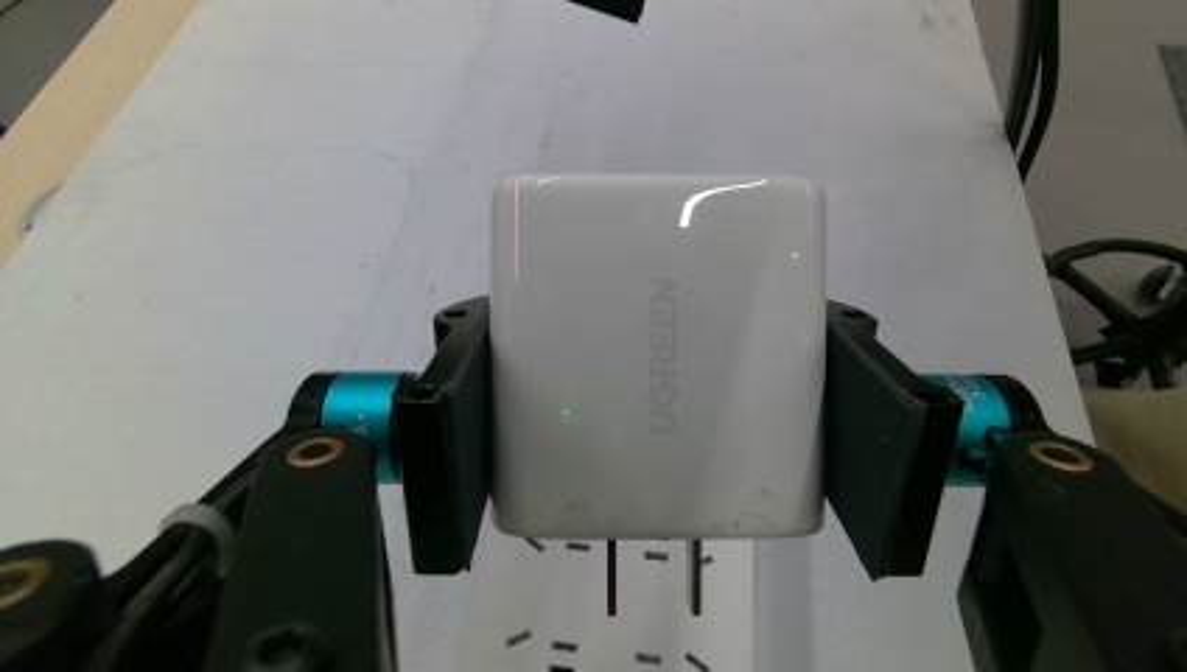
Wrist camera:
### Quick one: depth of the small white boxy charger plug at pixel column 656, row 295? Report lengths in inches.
3.4in

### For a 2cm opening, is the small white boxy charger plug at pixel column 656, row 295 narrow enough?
no

